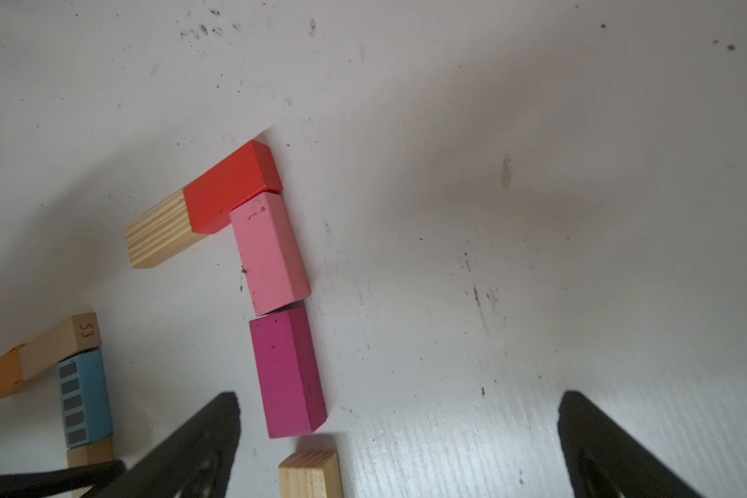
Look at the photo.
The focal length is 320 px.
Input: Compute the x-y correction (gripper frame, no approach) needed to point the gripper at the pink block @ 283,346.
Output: You'd move 6.2 centimeters left and 4.6 centimeters down.
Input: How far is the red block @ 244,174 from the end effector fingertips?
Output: It's 15.5 centimeters.
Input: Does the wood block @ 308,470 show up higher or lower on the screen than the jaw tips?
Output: The wood block @ 308,470 is lower in the picture.
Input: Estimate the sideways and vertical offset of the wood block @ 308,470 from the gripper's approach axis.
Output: Move 4.6 centimeters left and 9.7 centimeters down.
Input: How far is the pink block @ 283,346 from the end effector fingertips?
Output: It's 10.4 centimeters.
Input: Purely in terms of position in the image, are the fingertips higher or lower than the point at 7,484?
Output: In the image, the fingertips appear higher than the point at 7,484.
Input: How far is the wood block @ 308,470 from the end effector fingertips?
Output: It's 11.4 centimeters.
